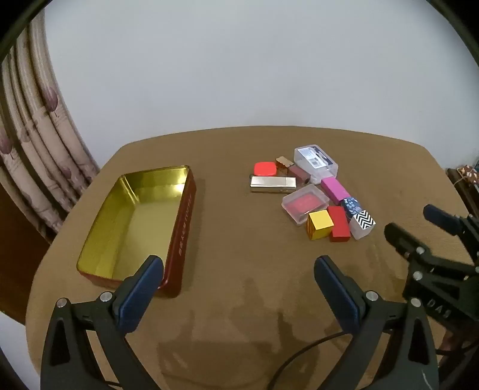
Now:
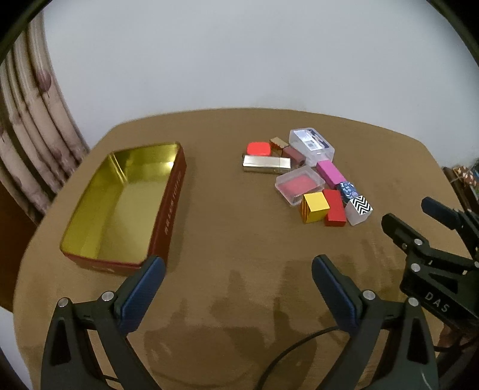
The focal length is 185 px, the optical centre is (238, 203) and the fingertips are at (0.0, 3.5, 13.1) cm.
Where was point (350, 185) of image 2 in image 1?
[353, 200]
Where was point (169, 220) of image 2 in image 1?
[183, 241]
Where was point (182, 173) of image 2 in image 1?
[193, 196]
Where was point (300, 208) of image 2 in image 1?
[306, 227]
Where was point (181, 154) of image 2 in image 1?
[190, 177]
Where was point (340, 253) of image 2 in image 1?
[345, 265]
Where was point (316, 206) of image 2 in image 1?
[321, 224]
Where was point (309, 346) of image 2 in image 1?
[312, 353]
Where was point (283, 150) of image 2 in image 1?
[288, 169]
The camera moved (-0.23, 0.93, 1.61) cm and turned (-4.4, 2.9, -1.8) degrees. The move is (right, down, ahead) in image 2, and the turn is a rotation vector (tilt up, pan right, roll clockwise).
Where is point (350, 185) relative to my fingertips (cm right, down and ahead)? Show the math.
Same point in image 1: (353, 200)
Lens distortion: too large to triangulate
Depth by eye ≈ 25.9 cm
Right of the camera ≈ 18.1 cm
Down from the camera ≈ -2.9 cm
From the fingertips = (right, down, depth) - fingertips = (18.1, -2.9, 25.9) - (0.0, 3.5, 13.1) = (18.1, -6.4, 12.8) cm
Between the fingers? no
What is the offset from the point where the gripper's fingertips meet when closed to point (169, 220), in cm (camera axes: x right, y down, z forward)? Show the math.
Same point in image 1: (183, 241)
Lens distortion: small
With the camera's turn undone = (183, 241) rotated by (4.4, -2.9, 1.8) degrees = (172, 225)
Parallax in y = 225 - 220 = 5 px, too small to triangulate
Depth by eye ≈ 24.5 cm
Right of the camera ≈ -9.6 cm
Down from the camera ≈ 2.3 cm
From the fingertips = (right, down, depth) - fingertips = (-9.6, 2.3, 24.5) - (0.0, 3.5, 13.1) = (-9.6, -1.2, 11.4) cm
Between the fingers? no
